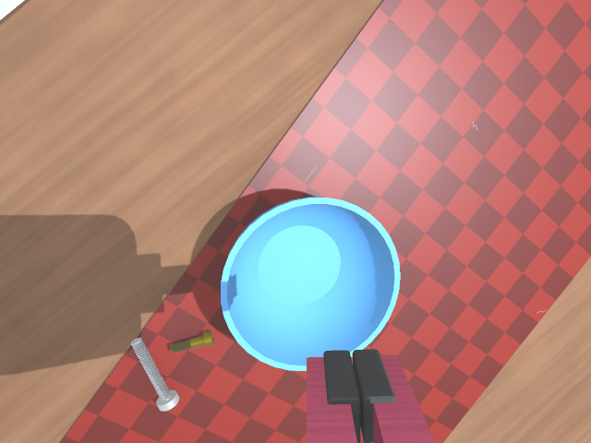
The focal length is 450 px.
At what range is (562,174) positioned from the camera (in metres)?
0.27

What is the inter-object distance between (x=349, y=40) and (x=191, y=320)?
0.17 metres

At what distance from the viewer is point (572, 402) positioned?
32.1 centimetres

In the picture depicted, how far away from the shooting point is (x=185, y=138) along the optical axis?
22.2cm

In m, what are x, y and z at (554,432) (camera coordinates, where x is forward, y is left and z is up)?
(0.324, -0.189, -0.154)

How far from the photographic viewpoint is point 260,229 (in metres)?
0.22

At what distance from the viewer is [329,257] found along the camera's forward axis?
0.25 m

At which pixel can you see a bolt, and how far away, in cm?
[194, 342], 24.0 cm

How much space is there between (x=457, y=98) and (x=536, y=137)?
5.8 centimetres

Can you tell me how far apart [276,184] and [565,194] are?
0.18 m

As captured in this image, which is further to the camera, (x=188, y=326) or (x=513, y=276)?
(x=513, y=276)

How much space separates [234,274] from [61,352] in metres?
0.10

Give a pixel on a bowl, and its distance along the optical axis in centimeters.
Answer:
(309, 281), 24.8 centimeters

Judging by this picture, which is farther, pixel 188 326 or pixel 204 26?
pixel 188 326

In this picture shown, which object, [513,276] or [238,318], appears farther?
[513,276]

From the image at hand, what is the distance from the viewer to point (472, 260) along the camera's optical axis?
10.68 inches

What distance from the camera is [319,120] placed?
0.760 feet

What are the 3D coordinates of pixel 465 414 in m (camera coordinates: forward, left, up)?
(0.302, -0.115, -0.131)

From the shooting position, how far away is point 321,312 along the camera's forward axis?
24.9 centimetres
